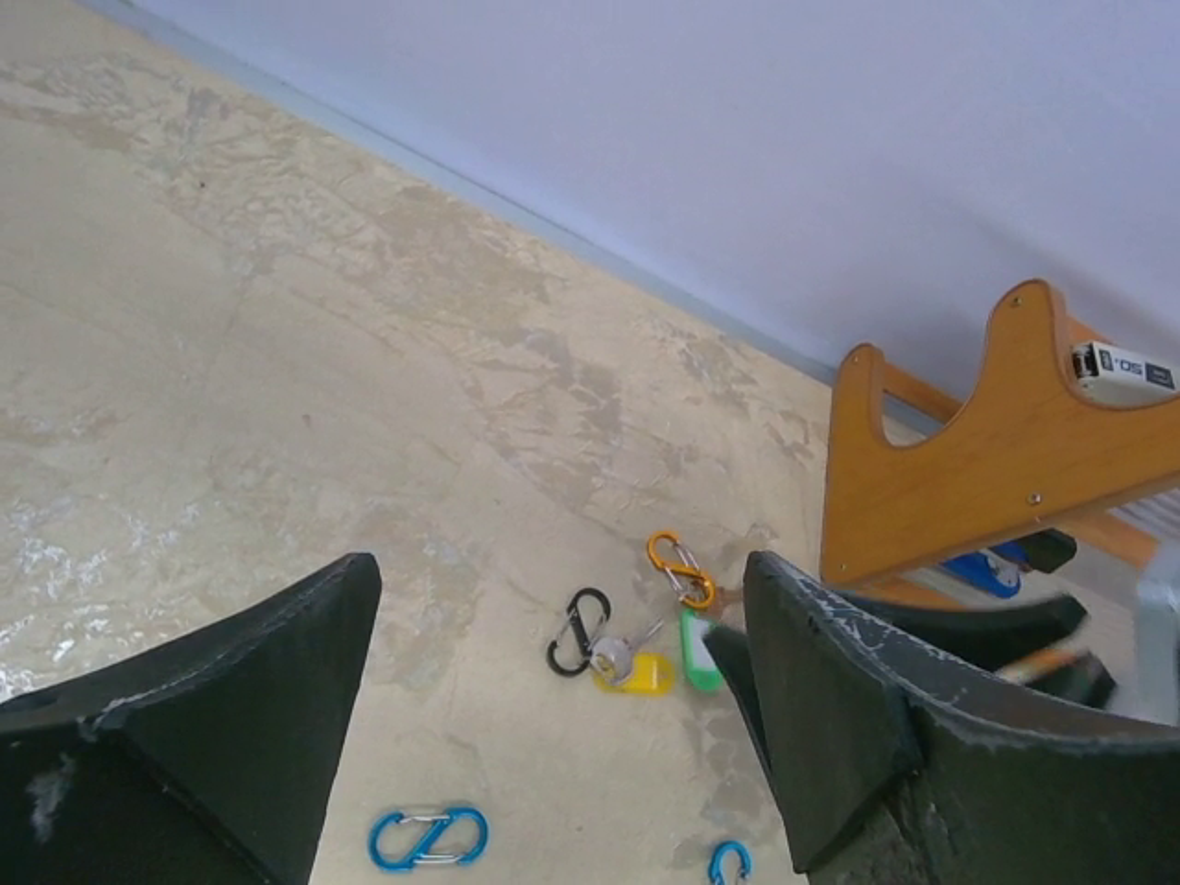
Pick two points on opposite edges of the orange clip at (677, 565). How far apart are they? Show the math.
Real size ≈ 5.2 cm
Edge pixels: (652, 534), (708, 605)
Size in pixels = sqrt((708 - 652)^2 + (605 - 534)^2) = 90 px
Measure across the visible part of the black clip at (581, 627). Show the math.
Real size ≈ 4.9 cm
Edge pixels: (560, 673), (599, 591)
Size in pixels = sqrt((599 - 560)^2 + (673 - 591)^2) = 91 px
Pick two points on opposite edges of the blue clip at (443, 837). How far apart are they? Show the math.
Real size ≈ 5.2 cm
Edge pixels: (368, 844), (488, 834)
Size in pixels = sqrt((488 - 368)^2 + (844 - 834)^2) = 120 px
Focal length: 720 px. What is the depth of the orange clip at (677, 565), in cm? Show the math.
Depth = focal length * real size / size in pixels = 720 * 5.2 / 90 = 41.6 cm
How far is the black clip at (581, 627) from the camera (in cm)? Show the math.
Depth = focal length * real size / size in pixels = 720 * 4.9 / 91 = 38.8 cm
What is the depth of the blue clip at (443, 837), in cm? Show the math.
Depth = focal length * real size / size in pixels = 720 * 5.2 / 120 = 31.2 cm
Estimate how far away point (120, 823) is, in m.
0.067
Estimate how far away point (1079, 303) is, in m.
0.474
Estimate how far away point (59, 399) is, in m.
0.321
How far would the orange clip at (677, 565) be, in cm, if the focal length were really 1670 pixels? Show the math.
Depth = focal length * real size / size in pixels = 1670 * 5.2 / 90 = 96.5 cm
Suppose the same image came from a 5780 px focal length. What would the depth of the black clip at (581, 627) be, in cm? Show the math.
Depth = focal length * real size / size in pixels = 5780 * 4.9 / 91 = 311.2 cm
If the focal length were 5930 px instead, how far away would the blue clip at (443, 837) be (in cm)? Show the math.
Depth = focal length * real size / size in pixels = 5930 * 5.2 / 120 = 257.0 cm
